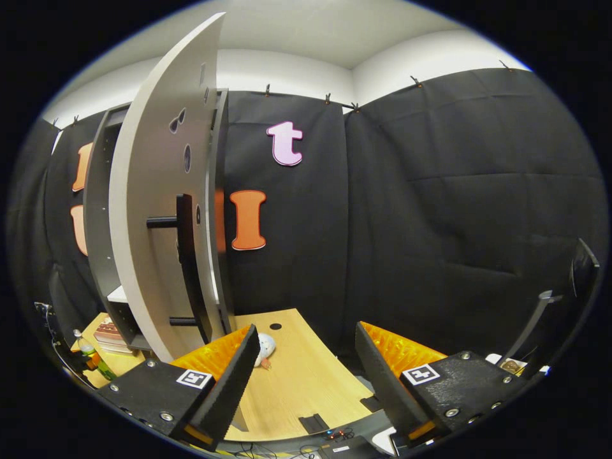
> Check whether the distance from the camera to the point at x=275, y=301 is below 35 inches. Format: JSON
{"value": true}
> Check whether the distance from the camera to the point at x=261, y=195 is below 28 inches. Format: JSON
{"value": true}
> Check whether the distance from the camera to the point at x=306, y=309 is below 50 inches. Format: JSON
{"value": true}
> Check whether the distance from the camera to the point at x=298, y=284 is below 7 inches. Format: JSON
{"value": false}
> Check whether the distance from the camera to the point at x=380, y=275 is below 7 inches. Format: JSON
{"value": false}
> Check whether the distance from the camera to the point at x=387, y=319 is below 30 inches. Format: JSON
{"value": true}
